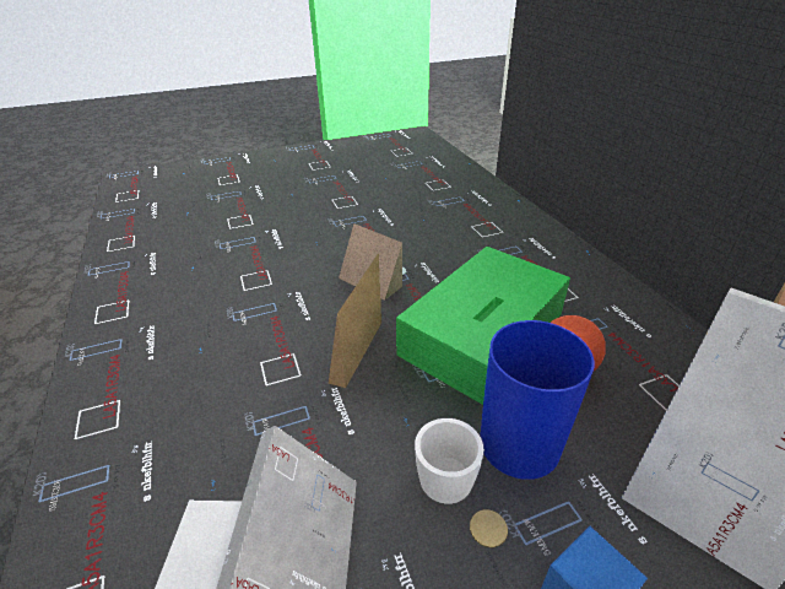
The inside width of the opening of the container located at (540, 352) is 7 centimeters.
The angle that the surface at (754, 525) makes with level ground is 77 deg.
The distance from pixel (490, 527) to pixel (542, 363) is 12 centimeters.
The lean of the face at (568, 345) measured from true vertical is 1 deg.
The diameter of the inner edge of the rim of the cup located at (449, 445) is 4 centimeters.
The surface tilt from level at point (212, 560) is 0 deg.
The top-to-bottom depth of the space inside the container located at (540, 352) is 10 centimeters.
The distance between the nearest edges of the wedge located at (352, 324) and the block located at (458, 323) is 3 centimeters.
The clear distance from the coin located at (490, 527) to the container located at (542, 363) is 3 centimeters.
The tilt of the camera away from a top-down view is 53 deg.
